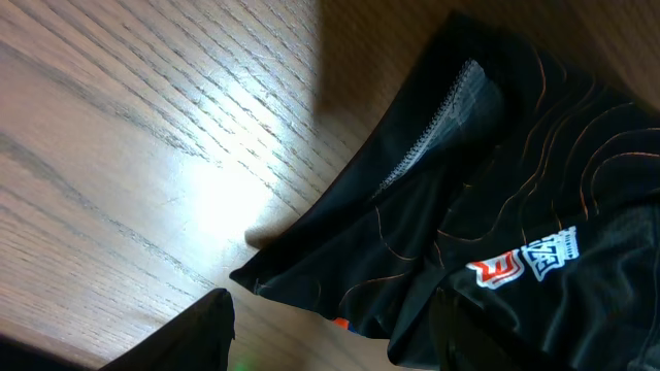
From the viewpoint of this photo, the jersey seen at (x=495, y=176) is 14 cm away.
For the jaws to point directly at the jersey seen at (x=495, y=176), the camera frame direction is up.
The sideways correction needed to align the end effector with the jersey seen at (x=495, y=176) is 7 cm right.
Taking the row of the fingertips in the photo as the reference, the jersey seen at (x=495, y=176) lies above it.
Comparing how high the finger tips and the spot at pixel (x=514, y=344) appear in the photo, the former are higher.
